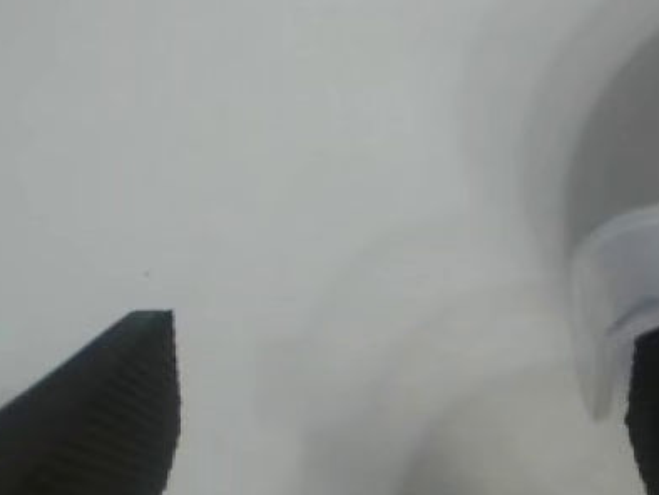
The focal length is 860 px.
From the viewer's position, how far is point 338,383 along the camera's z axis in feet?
0.669

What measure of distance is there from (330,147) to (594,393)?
4.25 inches

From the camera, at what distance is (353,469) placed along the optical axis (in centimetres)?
19.0

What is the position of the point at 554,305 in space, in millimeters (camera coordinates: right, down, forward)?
(53, 14, 203)

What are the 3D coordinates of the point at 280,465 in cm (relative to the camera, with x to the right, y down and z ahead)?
(-1.0, 4.7, 19.5)

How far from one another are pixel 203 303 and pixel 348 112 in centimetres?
7.5

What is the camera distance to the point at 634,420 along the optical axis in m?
0.122

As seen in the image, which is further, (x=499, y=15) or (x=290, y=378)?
(x=499, y=15)

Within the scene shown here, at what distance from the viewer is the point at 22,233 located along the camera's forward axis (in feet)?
0.854

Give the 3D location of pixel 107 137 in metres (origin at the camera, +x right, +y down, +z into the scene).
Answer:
(-0.070, -0.035, 0.281)

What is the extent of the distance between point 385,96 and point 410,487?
0.409 ft

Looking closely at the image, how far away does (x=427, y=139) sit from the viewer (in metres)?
0.248

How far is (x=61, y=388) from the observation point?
0.329ft

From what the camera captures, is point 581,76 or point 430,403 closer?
point 430,403

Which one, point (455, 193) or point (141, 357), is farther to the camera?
point (455, 193)

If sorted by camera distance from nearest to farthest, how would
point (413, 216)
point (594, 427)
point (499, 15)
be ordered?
1. point (594, 427)
2. point (413, 216)
3. point (499, 15)

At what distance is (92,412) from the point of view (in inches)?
3.88

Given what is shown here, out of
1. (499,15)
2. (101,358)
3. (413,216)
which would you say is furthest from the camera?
(499,15)

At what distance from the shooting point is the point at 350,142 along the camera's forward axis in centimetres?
25.4

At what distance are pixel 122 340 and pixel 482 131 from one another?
0.157m

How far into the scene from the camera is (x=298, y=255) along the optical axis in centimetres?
23.1

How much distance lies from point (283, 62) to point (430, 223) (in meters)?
0.091
